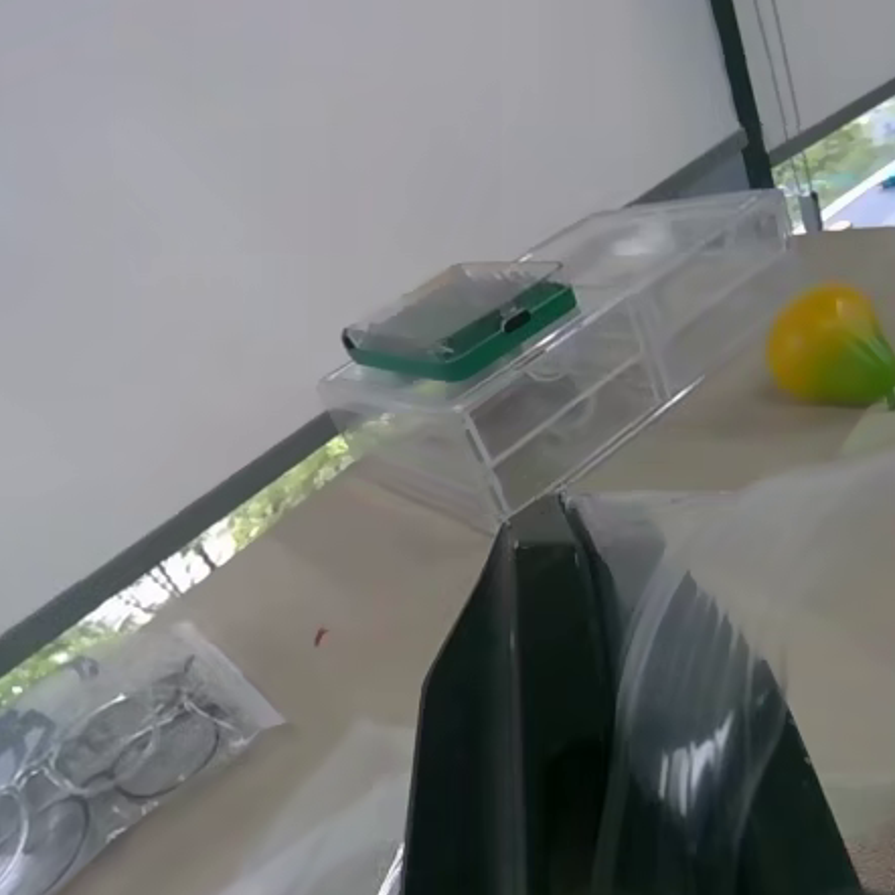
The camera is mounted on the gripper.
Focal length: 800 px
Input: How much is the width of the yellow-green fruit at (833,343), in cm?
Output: 6.7
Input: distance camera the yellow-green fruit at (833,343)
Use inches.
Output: 17.1
